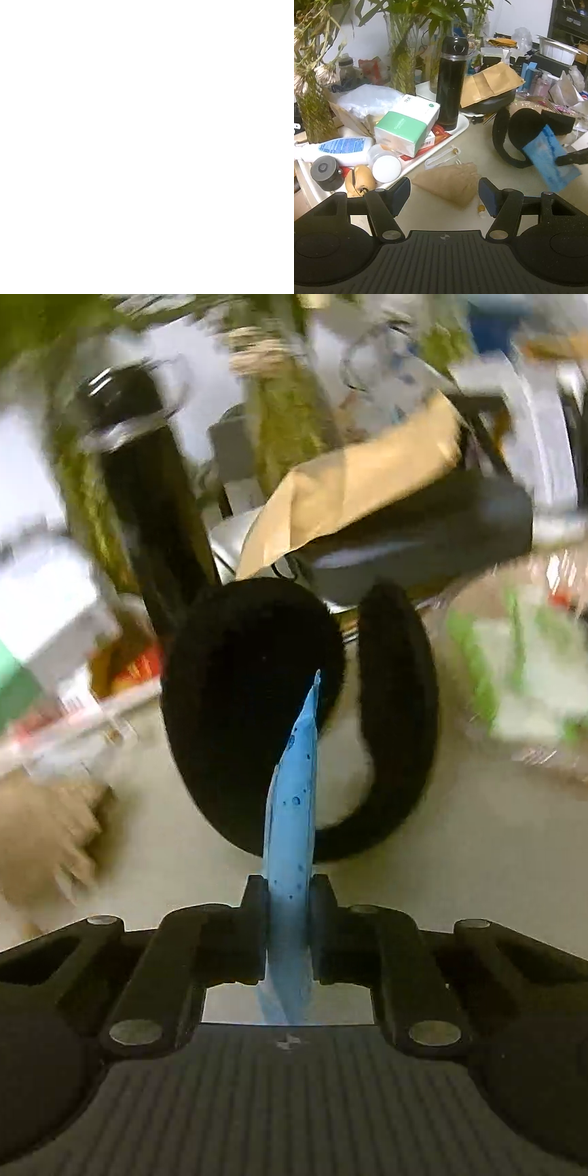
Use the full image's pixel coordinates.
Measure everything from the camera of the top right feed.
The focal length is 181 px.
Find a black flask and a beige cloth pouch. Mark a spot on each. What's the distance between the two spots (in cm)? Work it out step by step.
Black flask: at (452, 84), depth: about 42.1 cm
Beige cloth pouch: at (449, 184), depth: about 32.5 cm
Offset in the image plane: about 21.4 cm
Depth offset = 42.1 - 32.5 = 9.6 cm
Total distance = sqrt(offset in the image plane^2 + depth offset^2) = sqrt(21.4^2 + 9.6^2) = 23.5 cm
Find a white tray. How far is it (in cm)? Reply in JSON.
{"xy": [463, 123], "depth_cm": 50.4}
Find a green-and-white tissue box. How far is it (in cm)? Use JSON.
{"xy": [407, 126], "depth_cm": 34.3}
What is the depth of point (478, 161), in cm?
40.8
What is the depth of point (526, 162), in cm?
39.4
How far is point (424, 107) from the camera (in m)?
0.390
